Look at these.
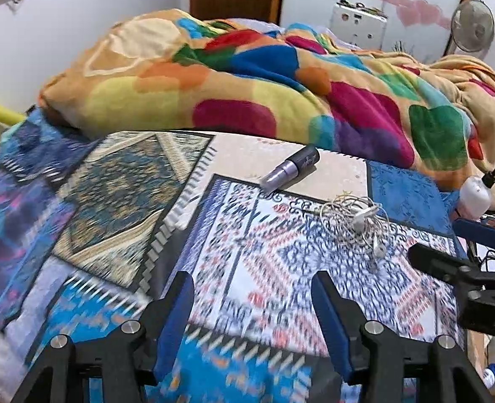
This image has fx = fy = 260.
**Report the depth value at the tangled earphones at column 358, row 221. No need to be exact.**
26 centimeters

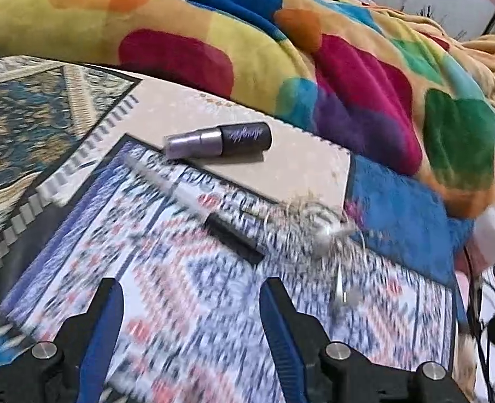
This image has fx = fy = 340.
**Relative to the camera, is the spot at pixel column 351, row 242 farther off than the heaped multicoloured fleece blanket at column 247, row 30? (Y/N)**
N

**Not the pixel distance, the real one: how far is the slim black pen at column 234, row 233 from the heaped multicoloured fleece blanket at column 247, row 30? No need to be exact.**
26 centimeters

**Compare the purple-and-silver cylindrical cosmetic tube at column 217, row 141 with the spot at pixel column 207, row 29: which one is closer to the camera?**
the purple-and-silver cylindrical cosmetic tube at column 217, row 141

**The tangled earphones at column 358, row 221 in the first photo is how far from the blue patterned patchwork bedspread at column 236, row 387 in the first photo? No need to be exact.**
20 centimeters

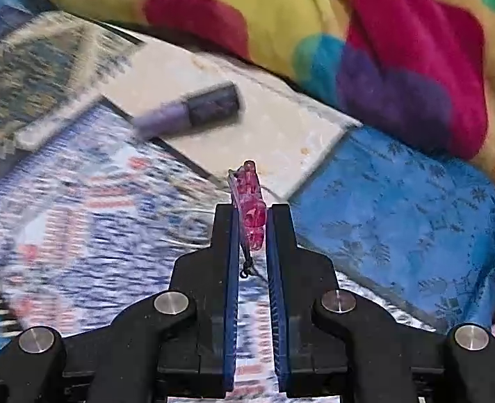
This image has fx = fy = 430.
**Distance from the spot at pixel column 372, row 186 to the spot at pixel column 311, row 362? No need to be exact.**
24 centimeters

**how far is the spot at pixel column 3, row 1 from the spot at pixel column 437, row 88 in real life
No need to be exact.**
66 centimeters

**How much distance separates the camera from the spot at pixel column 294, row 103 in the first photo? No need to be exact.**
40 centimeters

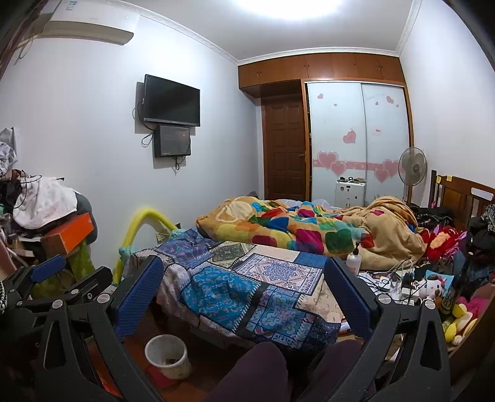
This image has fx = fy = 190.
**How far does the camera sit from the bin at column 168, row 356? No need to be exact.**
65 centimeters

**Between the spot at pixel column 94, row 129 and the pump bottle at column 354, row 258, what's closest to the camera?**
the pump bottle at column 354, row 258

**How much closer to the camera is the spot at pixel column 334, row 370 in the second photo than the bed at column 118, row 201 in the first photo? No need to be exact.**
20 centimeters

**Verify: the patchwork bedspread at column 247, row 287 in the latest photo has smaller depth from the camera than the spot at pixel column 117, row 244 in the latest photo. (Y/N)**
Y

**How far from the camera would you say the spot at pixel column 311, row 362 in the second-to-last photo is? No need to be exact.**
7 centimeters

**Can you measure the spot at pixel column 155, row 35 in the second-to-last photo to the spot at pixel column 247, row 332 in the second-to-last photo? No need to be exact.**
35 centimeters

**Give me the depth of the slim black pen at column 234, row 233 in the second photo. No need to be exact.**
23 centimeters

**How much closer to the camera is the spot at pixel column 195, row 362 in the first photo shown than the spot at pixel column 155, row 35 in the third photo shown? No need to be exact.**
28 centimeters

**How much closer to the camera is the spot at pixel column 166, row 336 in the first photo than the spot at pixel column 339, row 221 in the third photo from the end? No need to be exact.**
19 centimeters

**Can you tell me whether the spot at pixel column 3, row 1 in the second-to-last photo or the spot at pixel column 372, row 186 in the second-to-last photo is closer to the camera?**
the spot at pixel column 372, row 186 in the second-to-last photo

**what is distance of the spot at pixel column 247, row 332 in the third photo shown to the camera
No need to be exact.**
25 centimeters

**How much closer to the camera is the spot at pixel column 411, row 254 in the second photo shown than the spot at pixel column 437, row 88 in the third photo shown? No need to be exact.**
5 centimeters

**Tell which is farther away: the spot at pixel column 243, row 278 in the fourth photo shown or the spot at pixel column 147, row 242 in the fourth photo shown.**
the spot at pixel column 147, row 242 in the fourth photo shown

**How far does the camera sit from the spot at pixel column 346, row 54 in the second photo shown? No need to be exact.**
36 centimeters

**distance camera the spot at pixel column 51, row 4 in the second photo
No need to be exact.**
31 centimeters

